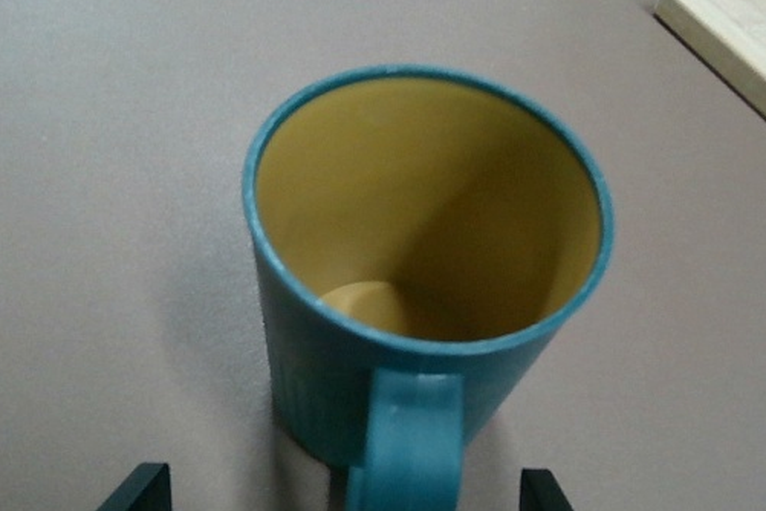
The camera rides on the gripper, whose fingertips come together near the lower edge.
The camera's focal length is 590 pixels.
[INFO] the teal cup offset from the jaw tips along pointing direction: 3.6 centimeters
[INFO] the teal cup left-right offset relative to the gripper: right: 2.5 centimeters
